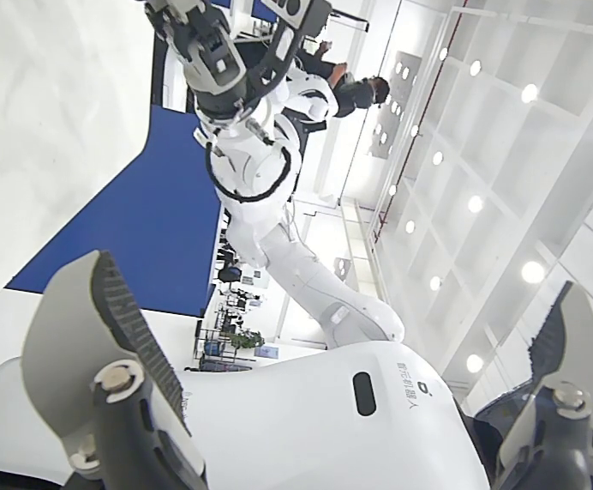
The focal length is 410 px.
<question>From the spot at pixel (20, 187), how far is the spot at pixel (414, 209) (metres)? Just the number.</question>
<answer>8.07</answer>
<question>How far away does the spot at pixel (20, 187) sit from the point where this was shot (metres)? Just the number.</question>
<answer>0.45</answer>
<question>which is deeper the spot at pixel (308, 191) or the spot at pixel (577, 113)</question>
<answer>spot at pixel (308, 191)</answer>
<question>how far away is the spot at pixel (385, 190) from the camera in this shot
Answer in metres. Just the number.</question>
<answer>8.90</answer>
<question>Could you tell me how far apart the spot at pixel (308, 191) and the spot at pixel (488, 356) really are (metres)? Just the number.</question>
<answer>4.79</answer>
<question>Find the distance between the spot at pixel (523, 260) and the camera. Answer in metres. Just the number.</question>
<answer>5.29</answer>
<question>Out of the spot at pixel (414, 209) and the spot at pixel (488, 356), which is closer in?</question>
<answer>spot at pixel (488, 356)</answer>
